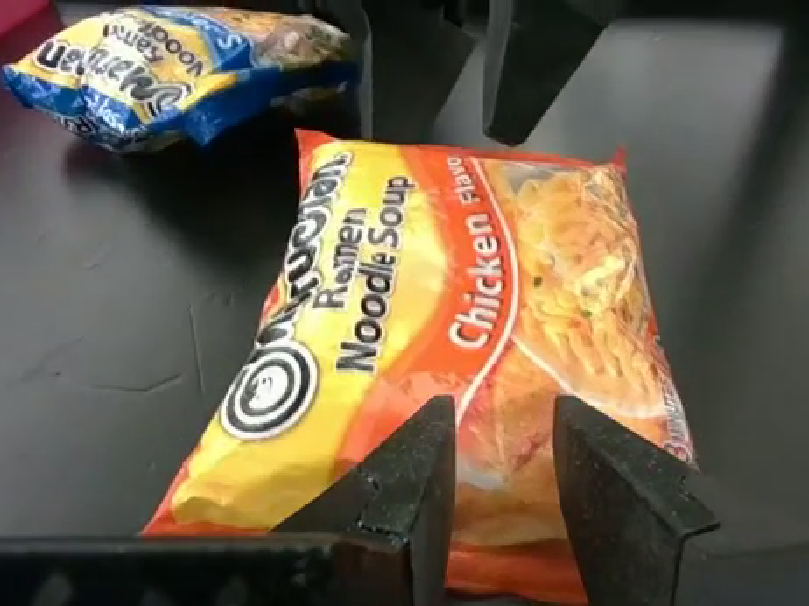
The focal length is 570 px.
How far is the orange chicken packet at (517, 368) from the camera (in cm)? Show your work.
True size ≈ 9.3 cm
Endpoints: (260, 322), (678, 398)
Size in the image = √((678 - 260)² + (398 - 322)²) = 425 px
Depth = focal length · true size / size in the image = 570 · 9.3 / 425 = 12.5 cm
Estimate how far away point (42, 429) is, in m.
0.148
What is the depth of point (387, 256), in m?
0.135
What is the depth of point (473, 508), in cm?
10.3
